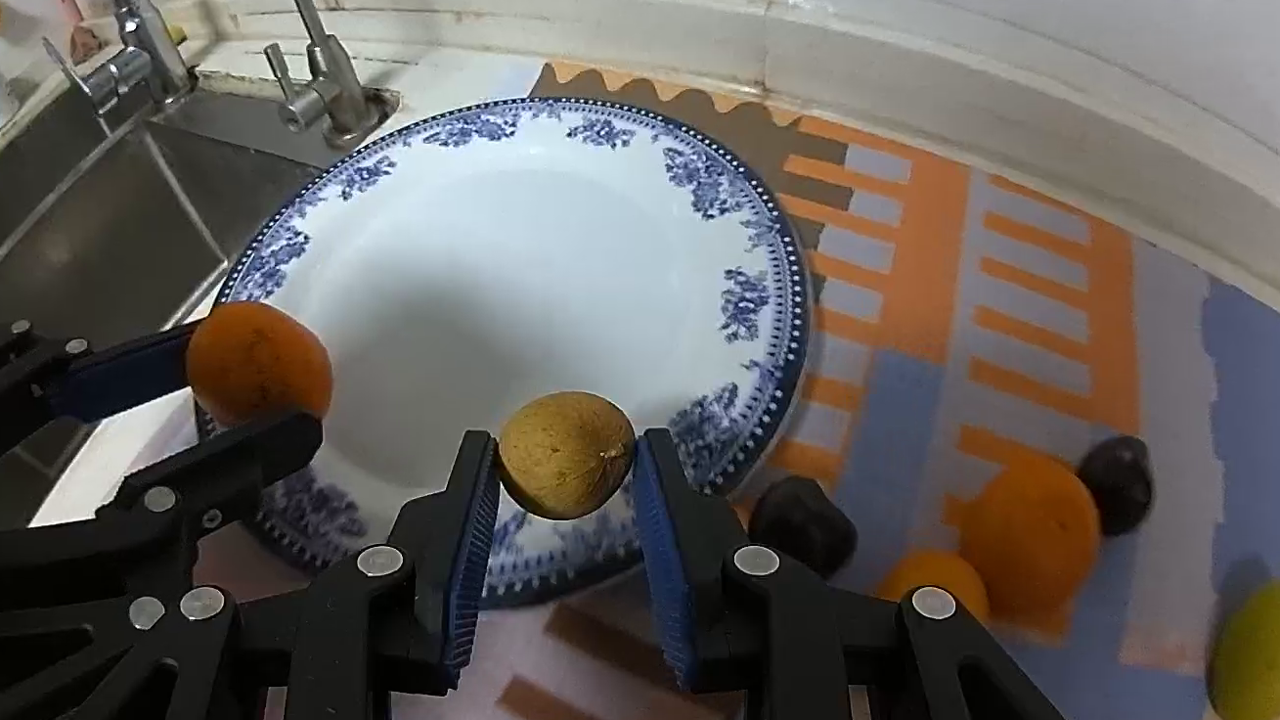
Suppose wrapping paper unrolled sideways across the frame reached the small orange near (254, 360) first and the small brownish-yellow fruit near (564, 448) second. Which edge, right or left, did it start at?
Left.
Explaining to a person looking back at the camera: is the small orange near (254, 360) on their left or right relative to the small brownish-yellow fruit near (564, 448)?
Right.
